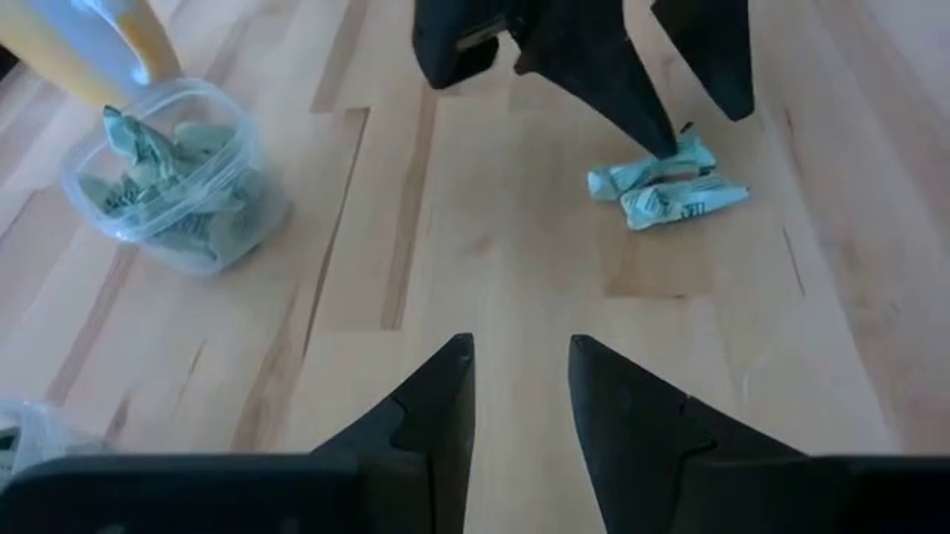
Give the straight-line distance between the pale green-and-white wrapper located at x=661, y=202 and the tool tip.
Answer: 13.1 cm
